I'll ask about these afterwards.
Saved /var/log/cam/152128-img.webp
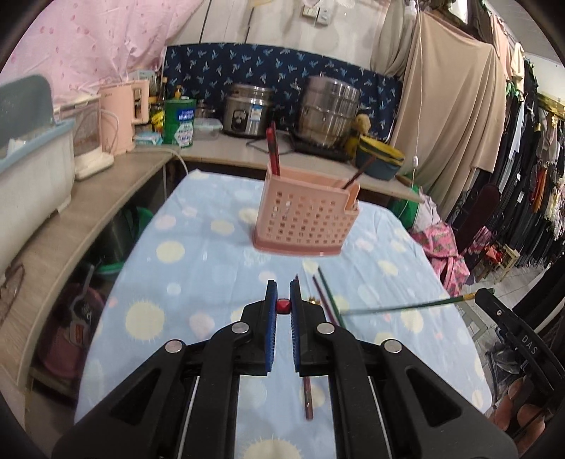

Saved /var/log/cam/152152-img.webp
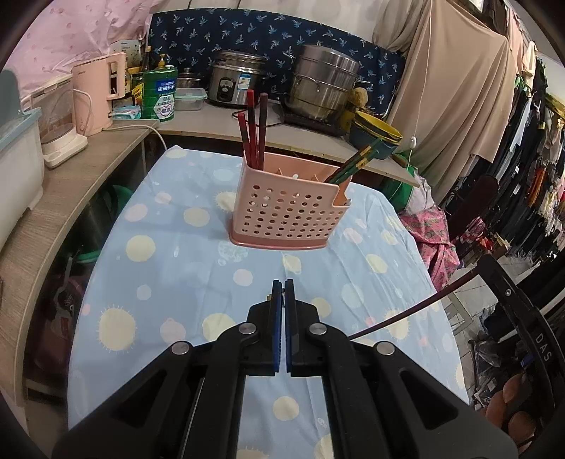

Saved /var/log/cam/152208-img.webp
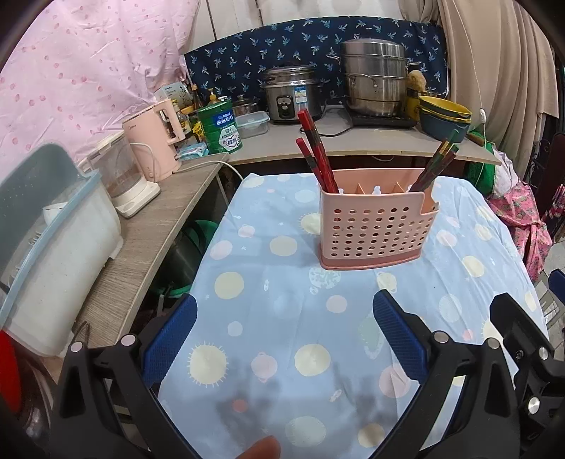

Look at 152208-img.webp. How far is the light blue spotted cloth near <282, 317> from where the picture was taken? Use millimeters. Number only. 294
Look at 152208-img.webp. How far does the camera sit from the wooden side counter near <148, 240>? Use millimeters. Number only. 404
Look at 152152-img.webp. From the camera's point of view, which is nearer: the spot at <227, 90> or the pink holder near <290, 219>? pink holder near <290, 219>
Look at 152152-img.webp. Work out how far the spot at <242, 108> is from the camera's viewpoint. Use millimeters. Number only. 844
